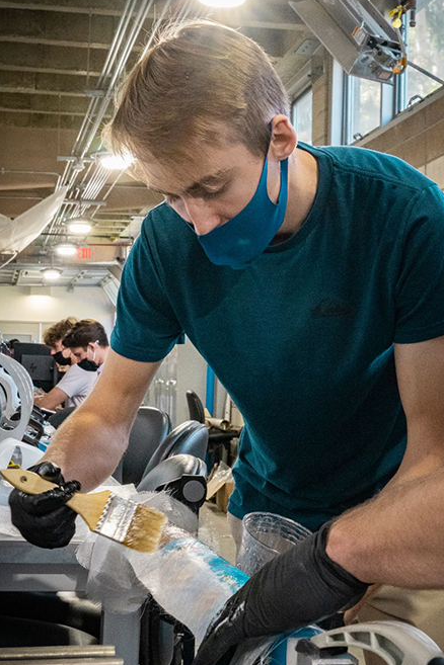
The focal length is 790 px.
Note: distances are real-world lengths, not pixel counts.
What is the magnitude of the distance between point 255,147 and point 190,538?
61 cm

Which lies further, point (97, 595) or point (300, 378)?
point (97, 595)

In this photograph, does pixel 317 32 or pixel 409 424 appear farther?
pixel 317 32

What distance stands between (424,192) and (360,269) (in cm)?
16

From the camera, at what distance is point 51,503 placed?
122cm

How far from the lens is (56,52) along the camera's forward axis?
7160 mm

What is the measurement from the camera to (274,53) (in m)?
7.00

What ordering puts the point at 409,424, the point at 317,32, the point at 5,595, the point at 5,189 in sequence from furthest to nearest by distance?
the point at 5,189
the point at 317,32
the point at 5,595
the point at 409,424

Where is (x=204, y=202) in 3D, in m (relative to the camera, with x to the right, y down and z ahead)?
(-0.03, -0.20, 1.24)

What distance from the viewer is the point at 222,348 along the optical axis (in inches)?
55.1

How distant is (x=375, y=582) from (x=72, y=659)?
1.00ft

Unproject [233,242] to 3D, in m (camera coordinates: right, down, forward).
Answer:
(0.02, -0.14, 1.28)

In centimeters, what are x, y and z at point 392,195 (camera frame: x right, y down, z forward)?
(28, -22, 127)

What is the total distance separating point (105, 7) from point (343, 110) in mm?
2059

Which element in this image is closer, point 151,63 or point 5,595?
point 151,63

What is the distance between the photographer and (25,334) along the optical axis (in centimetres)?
1733

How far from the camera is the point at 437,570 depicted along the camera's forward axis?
63 centimetres

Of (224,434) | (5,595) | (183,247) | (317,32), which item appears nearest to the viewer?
(183,247)

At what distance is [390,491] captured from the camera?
2.33 feet

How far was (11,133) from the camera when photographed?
872 centimetres

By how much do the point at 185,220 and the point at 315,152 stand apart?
254mm

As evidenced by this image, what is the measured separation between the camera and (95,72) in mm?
7193

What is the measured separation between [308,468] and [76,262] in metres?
13.4
